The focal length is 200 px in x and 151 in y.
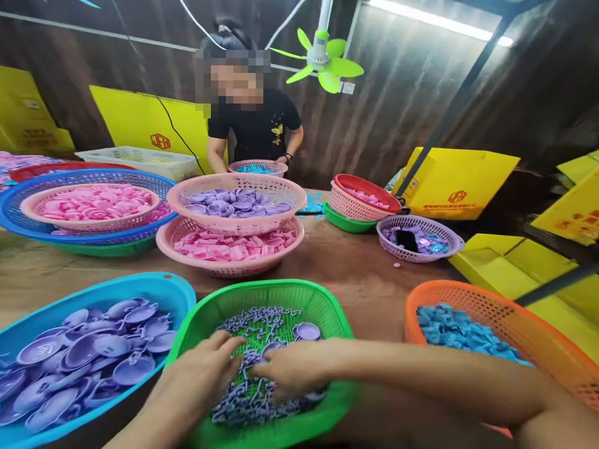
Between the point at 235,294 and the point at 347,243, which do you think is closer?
the point at 235,294

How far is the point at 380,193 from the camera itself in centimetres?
88.3

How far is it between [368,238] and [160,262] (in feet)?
2.295

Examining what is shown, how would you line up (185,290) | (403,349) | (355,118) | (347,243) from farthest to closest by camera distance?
(355,118) > (347,243) > (185,290) > (403,349)

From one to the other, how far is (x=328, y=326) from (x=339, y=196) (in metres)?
0.559

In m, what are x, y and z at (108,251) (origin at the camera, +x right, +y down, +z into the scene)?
(-0.481, 0.089, 0.564)

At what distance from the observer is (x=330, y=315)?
1.325ft

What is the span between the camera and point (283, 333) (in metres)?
0.425

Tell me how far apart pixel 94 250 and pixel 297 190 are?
0.557 metres

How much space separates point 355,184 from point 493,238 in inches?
39.22

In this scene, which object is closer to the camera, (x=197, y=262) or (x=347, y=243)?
(x=197, y=262)

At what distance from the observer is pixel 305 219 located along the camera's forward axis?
3.053 feet

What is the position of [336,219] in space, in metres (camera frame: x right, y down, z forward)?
(0.161, -0.032, 0.819)

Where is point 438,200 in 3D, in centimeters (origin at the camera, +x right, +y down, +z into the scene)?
(117.4, -27.8, 153.8)

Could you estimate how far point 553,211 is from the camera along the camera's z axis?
89.2 centimetres

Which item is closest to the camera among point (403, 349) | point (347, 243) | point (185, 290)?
point (403, 349)

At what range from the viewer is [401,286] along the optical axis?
59.6 cm

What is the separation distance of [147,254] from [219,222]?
0.917ft

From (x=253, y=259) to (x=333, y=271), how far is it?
0.908 feet

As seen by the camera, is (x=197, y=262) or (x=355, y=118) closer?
(x=197, y=262)

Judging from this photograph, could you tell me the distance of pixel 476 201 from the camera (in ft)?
5.276

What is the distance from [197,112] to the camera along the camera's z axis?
1.147 m

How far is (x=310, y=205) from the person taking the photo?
1.043 metres
